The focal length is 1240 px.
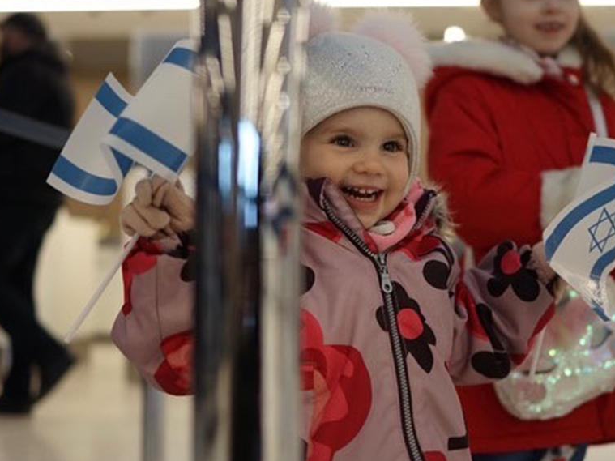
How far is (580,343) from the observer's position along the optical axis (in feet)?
5.79

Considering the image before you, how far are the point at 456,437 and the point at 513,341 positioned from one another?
0.50ft

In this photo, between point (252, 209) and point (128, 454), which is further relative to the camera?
point (128, 454)

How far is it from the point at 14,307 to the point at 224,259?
414 centimetres

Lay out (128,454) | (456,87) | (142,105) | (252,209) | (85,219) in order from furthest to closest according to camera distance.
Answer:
(85,219)
(128,454)
(456,87)
(142,105)
(252,209)

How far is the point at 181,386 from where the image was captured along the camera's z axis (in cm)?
124

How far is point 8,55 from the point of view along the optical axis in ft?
15.4

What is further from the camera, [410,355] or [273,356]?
[410,355]

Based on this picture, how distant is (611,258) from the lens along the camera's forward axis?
1.24m

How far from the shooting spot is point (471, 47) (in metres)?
1.88

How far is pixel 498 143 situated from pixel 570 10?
244 mm

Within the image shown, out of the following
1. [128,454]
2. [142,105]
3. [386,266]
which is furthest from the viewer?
[128,454]

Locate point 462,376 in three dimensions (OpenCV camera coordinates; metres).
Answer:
(0.18, 0.17, 1.43)

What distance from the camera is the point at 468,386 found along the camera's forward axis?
1797 millimetres

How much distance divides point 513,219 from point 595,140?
1.78 ft

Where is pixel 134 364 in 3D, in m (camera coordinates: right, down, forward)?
(-0.17, 0.13, 1.22)

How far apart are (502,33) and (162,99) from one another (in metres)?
1.05

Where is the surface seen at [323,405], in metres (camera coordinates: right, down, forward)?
(0.02, 0.18, 1.26)

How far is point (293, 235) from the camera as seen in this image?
2.12 ft

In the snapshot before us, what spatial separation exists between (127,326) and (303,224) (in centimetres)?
24

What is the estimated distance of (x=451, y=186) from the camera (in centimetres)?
184

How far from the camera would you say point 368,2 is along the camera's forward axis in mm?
8430

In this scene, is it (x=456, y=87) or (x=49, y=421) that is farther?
(x=49, y=421)
